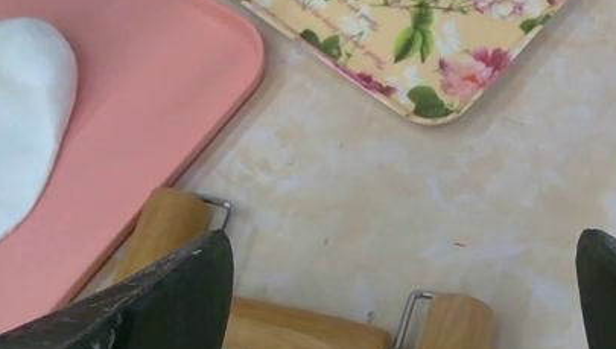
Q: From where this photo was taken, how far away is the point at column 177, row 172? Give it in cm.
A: Around 36.1 cm
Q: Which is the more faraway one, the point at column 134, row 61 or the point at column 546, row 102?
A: The point at column 134, row 61
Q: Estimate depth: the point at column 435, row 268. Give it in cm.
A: Around 32.0 cm
